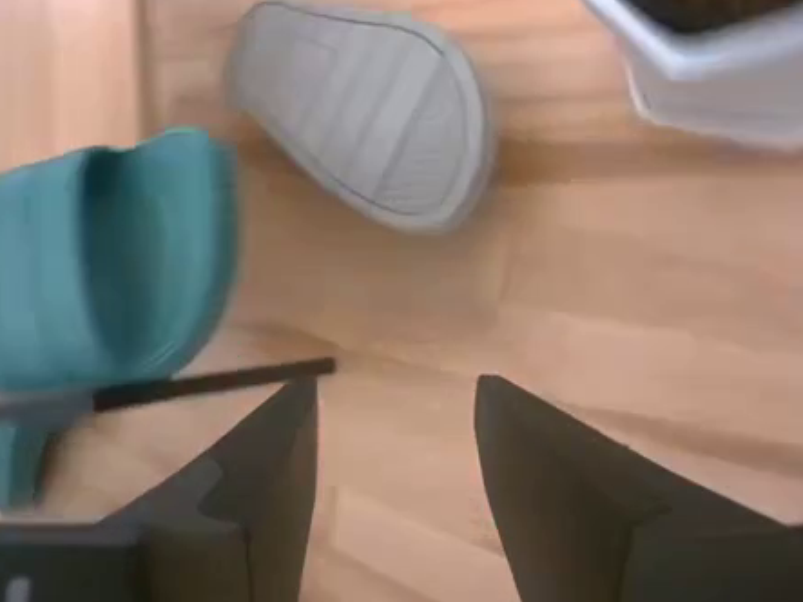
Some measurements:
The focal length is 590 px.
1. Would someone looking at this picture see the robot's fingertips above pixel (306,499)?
yes
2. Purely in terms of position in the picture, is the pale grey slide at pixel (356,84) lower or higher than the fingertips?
higher
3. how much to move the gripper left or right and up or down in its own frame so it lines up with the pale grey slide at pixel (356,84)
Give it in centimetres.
left by 0.7 / up by 5.0
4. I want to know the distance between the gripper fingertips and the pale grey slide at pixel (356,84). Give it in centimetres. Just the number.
25.1
